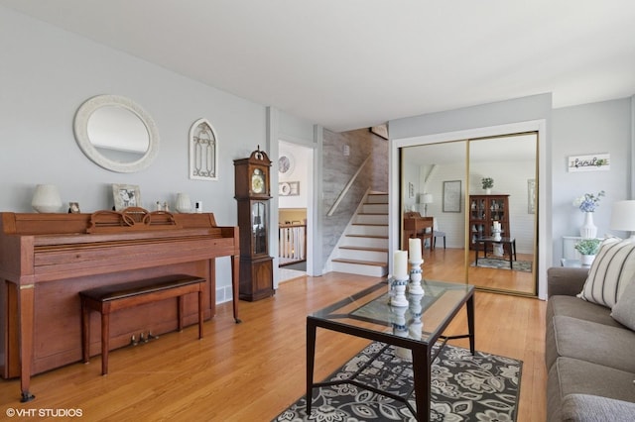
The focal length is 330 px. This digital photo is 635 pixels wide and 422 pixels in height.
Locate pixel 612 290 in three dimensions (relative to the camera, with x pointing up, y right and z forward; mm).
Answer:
(-481, 1777, 1964)

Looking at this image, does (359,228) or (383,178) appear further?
(383,178)

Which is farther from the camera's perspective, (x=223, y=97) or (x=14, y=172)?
(x=223, y=97)

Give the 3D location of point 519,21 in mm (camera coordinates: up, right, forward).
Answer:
(1376, 1463, 2363)

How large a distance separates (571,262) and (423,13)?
3.37 meters

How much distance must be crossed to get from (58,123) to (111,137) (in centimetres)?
37

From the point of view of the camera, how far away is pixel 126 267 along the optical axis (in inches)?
91.4

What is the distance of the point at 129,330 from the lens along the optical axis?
2555 millimetres

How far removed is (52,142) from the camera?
97.0 inches

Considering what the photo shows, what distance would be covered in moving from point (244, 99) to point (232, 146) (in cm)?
62

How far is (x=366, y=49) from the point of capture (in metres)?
2.78

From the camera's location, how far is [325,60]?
300cm

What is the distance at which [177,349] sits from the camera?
2.51 meters

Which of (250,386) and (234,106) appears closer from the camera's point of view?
(250,386)

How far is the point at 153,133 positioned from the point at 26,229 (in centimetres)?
132

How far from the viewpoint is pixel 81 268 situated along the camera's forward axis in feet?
6.87

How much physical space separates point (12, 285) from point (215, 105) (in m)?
2.47

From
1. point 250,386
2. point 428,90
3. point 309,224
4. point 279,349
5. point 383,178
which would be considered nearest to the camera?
point 250,386

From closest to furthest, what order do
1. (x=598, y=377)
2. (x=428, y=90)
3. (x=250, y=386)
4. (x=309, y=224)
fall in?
(x=598, y=377) → (x=250, y=386) → (x=428, y=90) → (x=309, y=224)

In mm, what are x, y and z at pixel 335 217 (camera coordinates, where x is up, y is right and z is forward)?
(-114, 323, 5746)

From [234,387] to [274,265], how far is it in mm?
2369

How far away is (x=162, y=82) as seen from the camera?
3166mm

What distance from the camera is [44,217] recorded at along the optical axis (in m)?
2.22
